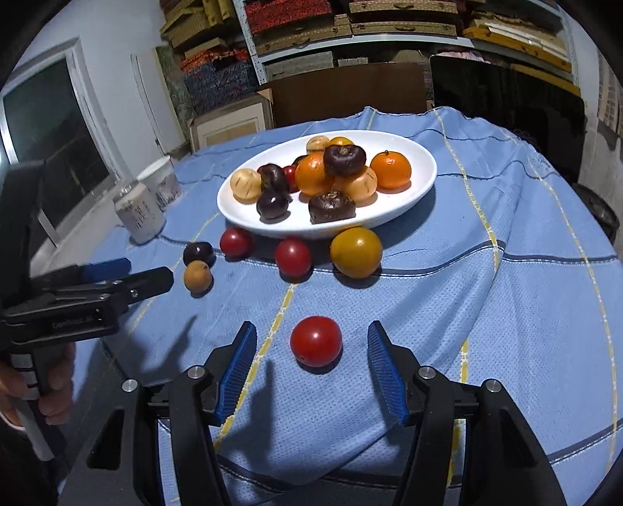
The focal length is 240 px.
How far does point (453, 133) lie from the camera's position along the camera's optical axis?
1.155 feet

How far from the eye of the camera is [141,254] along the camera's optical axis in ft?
0.953

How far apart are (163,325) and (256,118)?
4.344 feet

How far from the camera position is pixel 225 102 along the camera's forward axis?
1.235 m

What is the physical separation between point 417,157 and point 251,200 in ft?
0.684

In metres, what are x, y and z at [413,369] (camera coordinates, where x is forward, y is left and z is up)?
(0.079, -0.038, -0.039)

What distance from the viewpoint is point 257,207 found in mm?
236

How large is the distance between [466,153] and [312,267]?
1.030ft

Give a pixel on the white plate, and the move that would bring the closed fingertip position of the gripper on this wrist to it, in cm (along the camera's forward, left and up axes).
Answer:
(422, 171), offset (10.2, -12.0, 14.1)

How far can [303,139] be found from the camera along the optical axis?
13.58 inches

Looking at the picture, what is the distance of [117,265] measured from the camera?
7.01 inches

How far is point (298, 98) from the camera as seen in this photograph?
106.6cm

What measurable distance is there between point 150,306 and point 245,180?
17.7 centimetres

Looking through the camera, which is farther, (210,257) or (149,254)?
(149,254)

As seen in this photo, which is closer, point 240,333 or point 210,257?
point 240,333

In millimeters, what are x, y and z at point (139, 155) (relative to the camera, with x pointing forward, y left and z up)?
(1054, 1052, 668)

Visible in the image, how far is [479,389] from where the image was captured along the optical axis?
6.2cm

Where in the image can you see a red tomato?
(316, 341)

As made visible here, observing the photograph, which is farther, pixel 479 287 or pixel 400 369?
pixel 479 287
